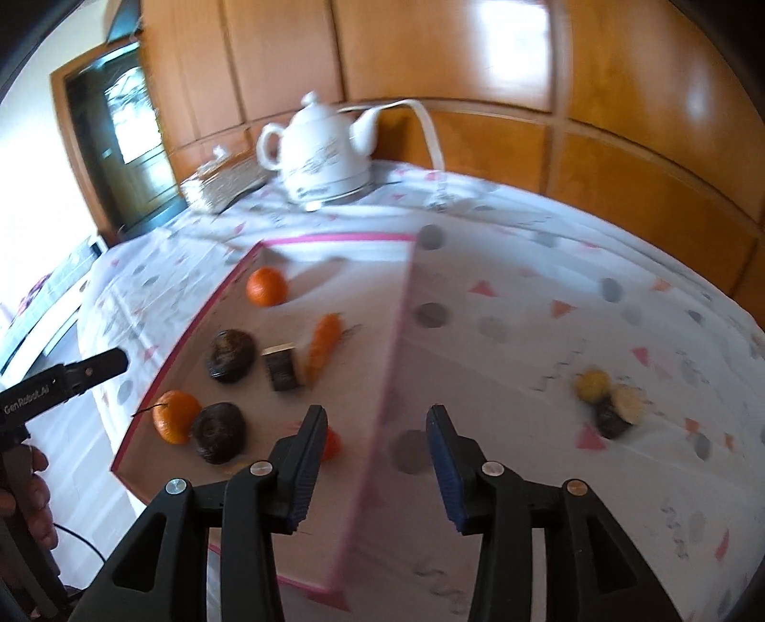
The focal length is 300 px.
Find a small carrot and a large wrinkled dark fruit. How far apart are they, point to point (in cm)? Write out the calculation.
Small carrot: pixel (328, 331), depth ≈ 22.4 cm
Large wrinkled dark fruit: pixel (219, 430), depth ≈ 16.6 cm
Offset in the image plane ≈ 9.3 cm
Depth offset = 22.4 - 16.6 = 5.8 cm
Distance = √(offset in the image plane² + depth offset²) = √(9.3² + 5.8²) = 11.0 cm
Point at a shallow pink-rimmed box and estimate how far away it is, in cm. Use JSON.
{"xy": [354, 275], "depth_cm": 29.6}
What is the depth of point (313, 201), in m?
0.438
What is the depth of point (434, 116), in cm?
37.5
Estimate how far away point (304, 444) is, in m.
0.088
